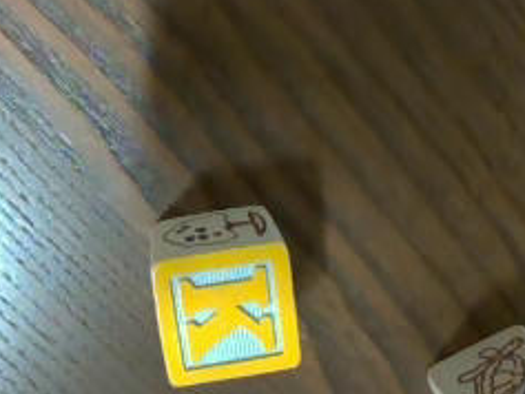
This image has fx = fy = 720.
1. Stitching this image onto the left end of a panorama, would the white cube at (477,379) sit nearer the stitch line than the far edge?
Yes
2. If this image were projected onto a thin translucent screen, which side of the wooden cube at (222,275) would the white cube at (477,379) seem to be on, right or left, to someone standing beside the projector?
Right
